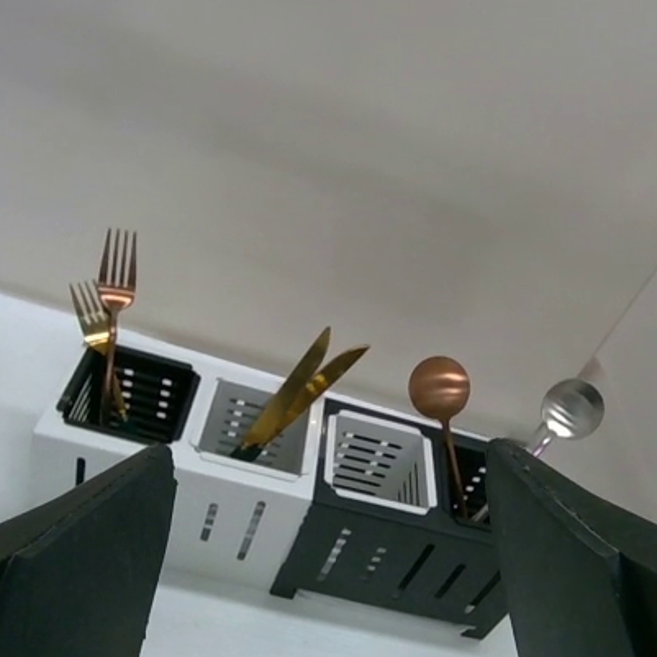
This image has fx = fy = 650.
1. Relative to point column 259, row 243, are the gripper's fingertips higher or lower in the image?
The gripper's fingertips are lower in the image.
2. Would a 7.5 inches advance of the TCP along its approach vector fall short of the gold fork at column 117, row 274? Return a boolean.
True
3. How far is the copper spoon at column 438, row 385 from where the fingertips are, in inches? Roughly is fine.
That's about 15 inches.
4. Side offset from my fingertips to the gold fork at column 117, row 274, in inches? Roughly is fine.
7 inches to the left to line up with the gold fork at column 117, row 274.
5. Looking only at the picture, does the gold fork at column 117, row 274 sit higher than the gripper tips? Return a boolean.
True.
